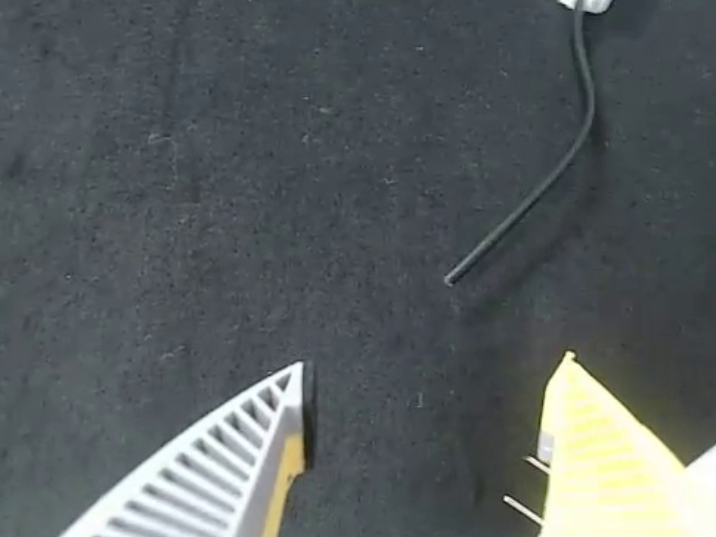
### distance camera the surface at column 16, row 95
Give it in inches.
9.5

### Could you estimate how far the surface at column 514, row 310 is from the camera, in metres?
0.212

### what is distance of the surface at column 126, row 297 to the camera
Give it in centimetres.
21.3

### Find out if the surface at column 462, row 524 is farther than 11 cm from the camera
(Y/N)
Y

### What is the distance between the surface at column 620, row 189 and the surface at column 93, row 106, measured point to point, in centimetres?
18.5

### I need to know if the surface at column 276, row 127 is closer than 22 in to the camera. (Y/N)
Y

